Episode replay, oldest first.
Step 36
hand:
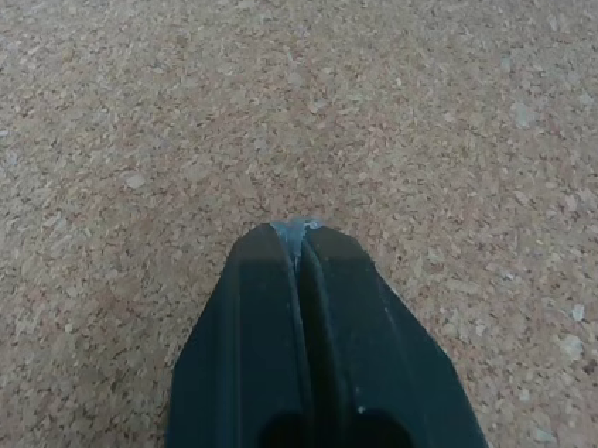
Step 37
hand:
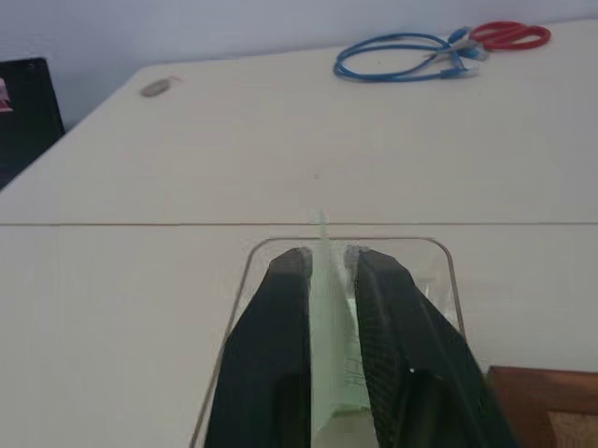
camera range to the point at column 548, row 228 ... 25.2cm
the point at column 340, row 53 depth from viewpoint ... 52.9cm
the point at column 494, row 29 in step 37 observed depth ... 51.8cm
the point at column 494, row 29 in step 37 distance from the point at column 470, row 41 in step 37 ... 6.2cm
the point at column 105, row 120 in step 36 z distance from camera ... 12.1cm
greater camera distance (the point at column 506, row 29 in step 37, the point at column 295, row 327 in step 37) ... the point at column 506, row 29 in step 37
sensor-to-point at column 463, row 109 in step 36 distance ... 13.0cm
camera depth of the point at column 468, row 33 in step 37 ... 51.0cm
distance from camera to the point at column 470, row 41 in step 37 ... 49.0cm
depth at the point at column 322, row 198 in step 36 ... 11.5cm
